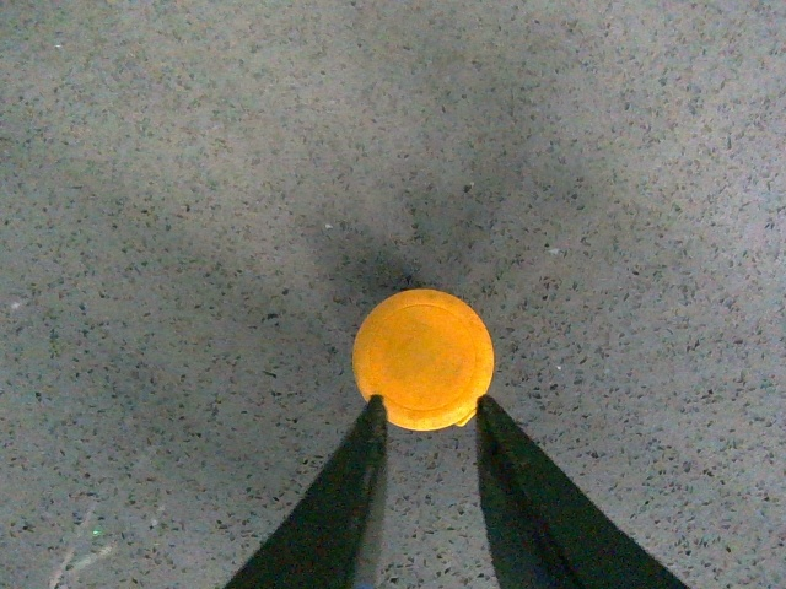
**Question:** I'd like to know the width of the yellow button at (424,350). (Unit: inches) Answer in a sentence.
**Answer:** The width of the yellow button at (424,350) is 1.4 in.

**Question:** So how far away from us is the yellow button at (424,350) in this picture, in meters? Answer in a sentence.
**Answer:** The yellow button at (424,350) is at a depth of 0.123 m.

